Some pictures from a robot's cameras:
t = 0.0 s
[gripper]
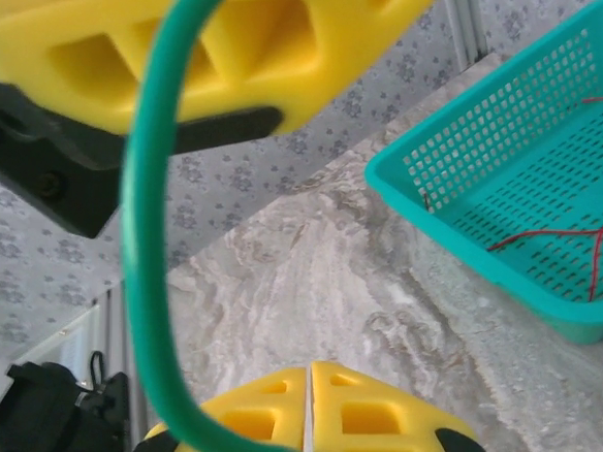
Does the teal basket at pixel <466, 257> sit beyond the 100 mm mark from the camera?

Yes

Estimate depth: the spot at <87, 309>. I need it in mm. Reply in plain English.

Around 682 mm.

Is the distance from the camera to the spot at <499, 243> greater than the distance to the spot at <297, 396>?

Yes

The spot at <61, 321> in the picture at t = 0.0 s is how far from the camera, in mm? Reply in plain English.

688 mm from the camera.

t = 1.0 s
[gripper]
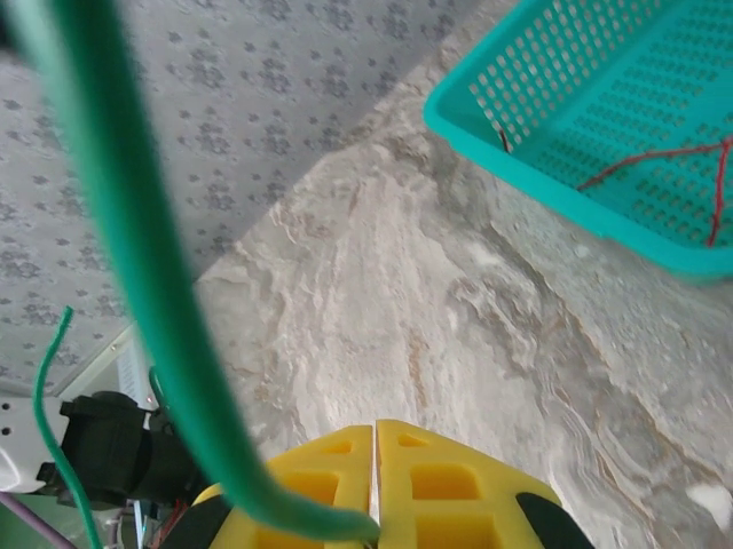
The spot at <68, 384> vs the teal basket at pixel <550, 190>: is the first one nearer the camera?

No

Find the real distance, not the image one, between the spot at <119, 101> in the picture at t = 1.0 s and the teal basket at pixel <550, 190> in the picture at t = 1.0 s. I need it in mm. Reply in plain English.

Just about 268 mm.

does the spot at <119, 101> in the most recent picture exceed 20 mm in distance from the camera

Yes

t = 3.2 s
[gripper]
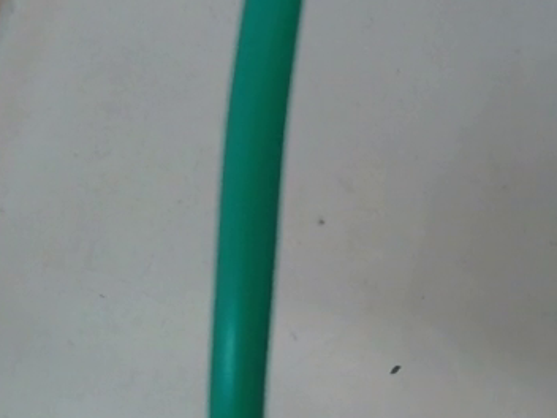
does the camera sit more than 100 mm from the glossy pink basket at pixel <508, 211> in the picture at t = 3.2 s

Yes

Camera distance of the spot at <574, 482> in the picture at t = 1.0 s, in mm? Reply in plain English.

281 mm.

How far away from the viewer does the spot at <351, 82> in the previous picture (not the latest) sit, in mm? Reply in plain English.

I'd say 633 mm.

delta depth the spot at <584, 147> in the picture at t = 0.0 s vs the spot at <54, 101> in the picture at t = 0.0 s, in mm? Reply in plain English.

Looks like 381 mm.

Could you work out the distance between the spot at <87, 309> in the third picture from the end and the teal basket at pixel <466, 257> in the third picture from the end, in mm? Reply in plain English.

That's roughly 637 mm.

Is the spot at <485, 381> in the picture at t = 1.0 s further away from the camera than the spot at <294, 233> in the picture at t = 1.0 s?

No

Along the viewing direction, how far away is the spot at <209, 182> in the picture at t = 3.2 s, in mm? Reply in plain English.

Roughly 154 mm from the viewpoint.

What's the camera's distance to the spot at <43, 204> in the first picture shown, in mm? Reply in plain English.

Approximately 82 mm.

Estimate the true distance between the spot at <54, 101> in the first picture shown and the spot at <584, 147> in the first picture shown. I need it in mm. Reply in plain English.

About 516 mm.

